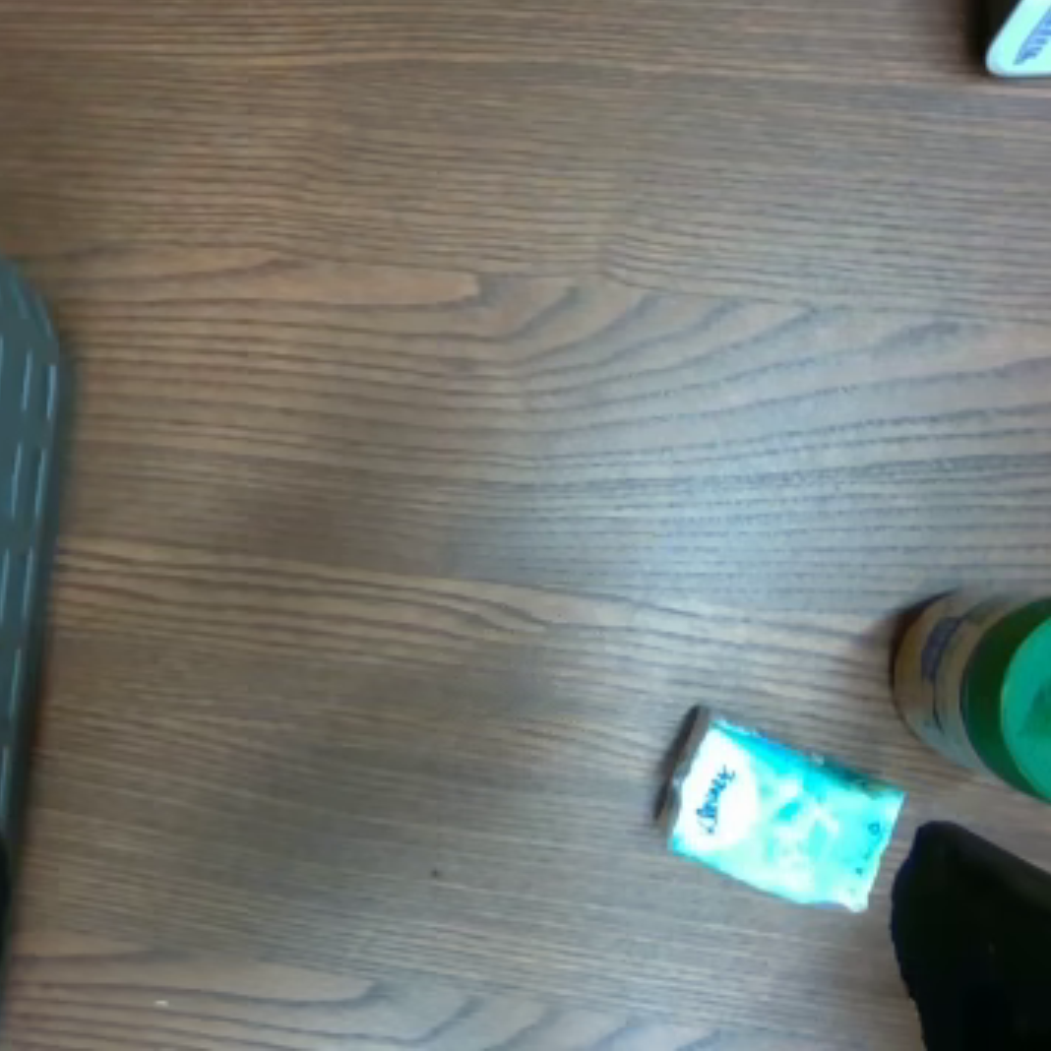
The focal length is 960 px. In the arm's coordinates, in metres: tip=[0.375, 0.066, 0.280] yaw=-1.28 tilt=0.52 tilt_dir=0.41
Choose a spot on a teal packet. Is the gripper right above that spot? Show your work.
Teal packet: pixel (774, 816)
Going straight down, the gripper lands at: (486, 649)
Offset right in the picture ≈ 0.105 m
Offset up in the picture ≈ -0.057 m
Picture right, in the arm's axes = (cos(yaw), sin(yaw)) = (cos(-1.28), sin(-1.28)) = (0.287, -0.958)
Picture up, in the arm's axes = (-sin(yaw), cos(yaw)) = (0.958, 0.287)
Move = offset right × picture right + offset up × picture up = 0.105 × (0.287, -0.958) + (-0.057) × (0.958, 0.287) = (-0.024, -0.117) m
New position = tip + move = (0.375, 0.066) + (-0.024, -0.117) = (0.351, -0.051) m
Distance to move = √((-0.024)² + (-0.117)²) = 0.119 m
Lined up (within 0.02 m)? 0.119 ≥ 0.02, so no
